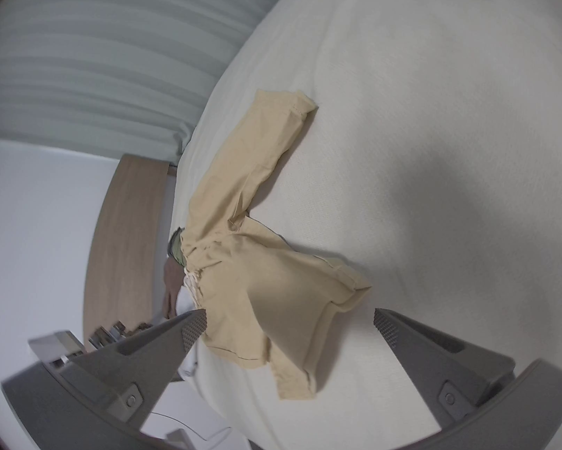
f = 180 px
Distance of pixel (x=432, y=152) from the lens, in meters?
Roughly 0.09m from the viewpoint.
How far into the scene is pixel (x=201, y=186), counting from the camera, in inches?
Depth: 15in.
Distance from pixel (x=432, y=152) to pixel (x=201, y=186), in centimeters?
About 40cm, straight-line.
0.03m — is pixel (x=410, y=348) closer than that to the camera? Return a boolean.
False
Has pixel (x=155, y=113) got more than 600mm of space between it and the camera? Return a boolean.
True
